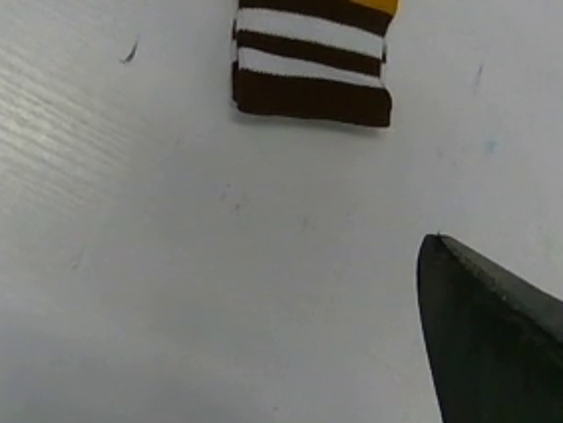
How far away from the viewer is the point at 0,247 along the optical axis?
0.305 meters

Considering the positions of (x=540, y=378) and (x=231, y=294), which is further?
(x=231, y=294)

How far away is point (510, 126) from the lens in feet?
1.250

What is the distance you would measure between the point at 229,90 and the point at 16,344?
0.451ft

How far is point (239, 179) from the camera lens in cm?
33.7

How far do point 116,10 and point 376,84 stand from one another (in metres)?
0.119

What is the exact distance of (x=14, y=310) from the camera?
30.7cm

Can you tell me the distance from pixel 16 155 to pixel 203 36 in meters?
0.094

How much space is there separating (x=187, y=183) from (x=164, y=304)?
0.170 feet

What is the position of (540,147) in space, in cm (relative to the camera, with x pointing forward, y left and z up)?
(38.6, -12.5, 3.1)

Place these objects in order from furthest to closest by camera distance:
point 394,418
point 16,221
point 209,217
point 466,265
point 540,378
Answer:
point 394,418 → point 209,217 → point 16,221 → point 466,265 → point 540,378

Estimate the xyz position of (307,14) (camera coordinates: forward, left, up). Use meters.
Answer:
(0.340, -0.011, 0.087)

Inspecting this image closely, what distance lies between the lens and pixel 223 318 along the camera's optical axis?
33.4cm

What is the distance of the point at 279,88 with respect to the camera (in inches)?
13.00

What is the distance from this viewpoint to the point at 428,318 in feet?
0.489

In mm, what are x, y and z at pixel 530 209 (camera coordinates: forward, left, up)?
(383, -118, 2)

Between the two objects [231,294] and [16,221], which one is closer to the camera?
[16,221]

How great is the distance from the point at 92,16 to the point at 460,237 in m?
0.194

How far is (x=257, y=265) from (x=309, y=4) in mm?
116

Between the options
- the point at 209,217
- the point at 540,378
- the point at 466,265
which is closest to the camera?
the point at 540,378

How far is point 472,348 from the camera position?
4.81 inches

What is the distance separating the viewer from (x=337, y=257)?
0.351 meters
